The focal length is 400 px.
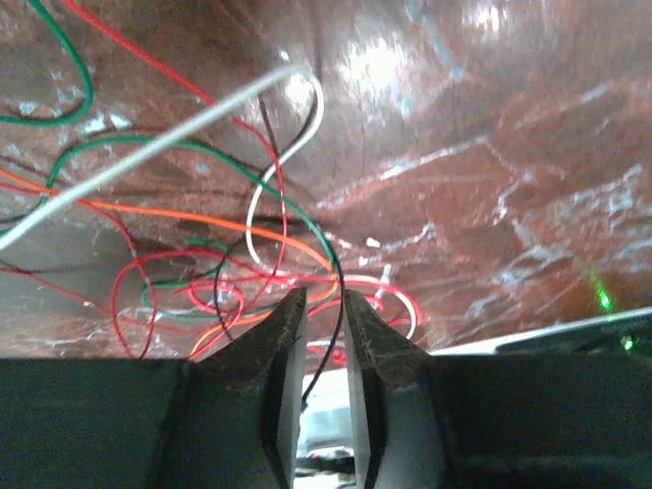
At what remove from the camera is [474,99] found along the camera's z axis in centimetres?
13.1

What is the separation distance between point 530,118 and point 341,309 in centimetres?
15.8

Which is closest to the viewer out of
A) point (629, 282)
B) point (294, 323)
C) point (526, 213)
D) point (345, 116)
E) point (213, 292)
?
point (294, 323)

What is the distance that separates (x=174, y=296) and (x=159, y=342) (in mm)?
73

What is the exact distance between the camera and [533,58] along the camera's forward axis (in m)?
0.121

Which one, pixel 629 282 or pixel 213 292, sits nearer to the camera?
pixel 213 292

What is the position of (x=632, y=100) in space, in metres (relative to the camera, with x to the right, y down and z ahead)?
(0.105, -0.051, 0.137)

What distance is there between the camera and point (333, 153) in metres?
0.146

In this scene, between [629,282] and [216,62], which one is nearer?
[216,62]

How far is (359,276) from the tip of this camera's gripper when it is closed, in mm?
78

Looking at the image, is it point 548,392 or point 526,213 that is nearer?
point 548,392

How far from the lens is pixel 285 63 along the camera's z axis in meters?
0.115

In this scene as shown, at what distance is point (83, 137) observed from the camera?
12.9cm

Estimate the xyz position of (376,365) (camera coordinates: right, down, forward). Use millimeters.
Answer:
(9, 22, 75)

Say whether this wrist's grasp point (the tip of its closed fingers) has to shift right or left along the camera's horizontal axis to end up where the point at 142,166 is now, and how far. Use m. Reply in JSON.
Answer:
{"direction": "left", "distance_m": 0.061}

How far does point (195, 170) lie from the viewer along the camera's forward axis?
147 millimetres

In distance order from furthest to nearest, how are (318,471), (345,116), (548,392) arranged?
(318,471)
(345,116)
(548,392)

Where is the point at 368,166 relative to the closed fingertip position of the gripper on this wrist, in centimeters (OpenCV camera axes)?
(2.1, -4.9, 0.4)

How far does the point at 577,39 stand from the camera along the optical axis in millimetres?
117

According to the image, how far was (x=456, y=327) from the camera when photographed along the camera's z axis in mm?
303

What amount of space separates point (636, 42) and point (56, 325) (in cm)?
30.6

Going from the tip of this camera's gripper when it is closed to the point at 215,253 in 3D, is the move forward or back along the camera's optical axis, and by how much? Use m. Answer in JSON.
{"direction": "forward", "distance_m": 0.043}

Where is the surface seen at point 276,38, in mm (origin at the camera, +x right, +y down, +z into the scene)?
(-14, -57, 109)

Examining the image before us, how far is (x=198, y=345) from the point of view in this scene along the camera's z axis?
0.290m

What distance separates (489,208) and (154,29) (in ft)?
0.485

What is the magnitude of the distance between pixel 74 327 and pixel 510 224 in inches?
10.21

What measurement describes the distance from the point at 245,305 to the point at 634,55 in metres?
0.210
